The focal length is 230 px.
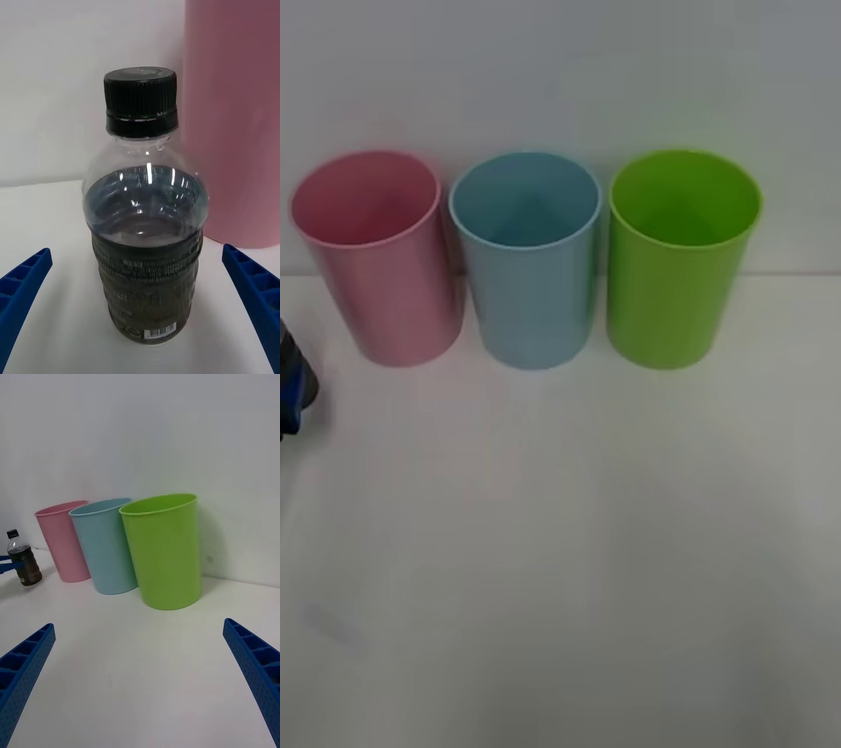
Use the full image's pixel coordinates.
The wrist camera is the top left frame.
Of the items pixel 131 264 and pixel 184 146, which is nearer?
pixel 131 264

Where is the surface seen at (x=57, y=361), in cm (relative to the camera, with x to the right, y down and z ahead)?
(-5.8, 12.4, 16.2)

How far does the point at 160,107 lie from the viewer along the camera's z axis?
90mm

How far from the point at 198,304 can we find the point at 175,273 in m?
0.097

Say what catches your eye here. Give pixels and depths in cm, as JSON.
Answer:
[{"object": "PET bottle", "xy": [145, 227], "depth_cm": 10.0}]

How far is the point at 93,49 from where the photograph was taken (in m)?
0.259

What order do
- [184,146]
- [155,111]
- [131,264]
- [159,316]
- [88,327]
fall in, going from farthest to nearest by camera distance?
[184,146], [88,327], [159,316], [131,264], [155,111]

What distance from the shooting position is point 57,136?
0.315 m

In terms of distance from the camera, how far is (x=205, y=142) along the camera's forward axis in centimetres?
19.1

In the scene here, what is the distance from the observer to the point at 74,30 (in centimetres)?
24.8

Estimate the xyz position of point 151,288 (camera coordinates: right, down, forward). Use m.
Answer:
(0.007, 0.053, 0.122)

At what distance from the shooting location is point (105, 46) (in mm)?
259

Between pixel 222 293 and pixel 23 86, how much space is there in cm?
31.4

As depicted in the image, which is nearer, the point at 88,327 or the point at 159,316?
the point at 159,316

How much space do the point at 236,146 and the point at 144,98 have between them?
11.5cm

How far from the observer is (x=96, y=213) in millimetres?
109

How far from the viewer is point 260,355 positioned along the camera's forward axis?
159 mm

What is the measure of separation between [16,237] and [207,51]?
0.870 ft
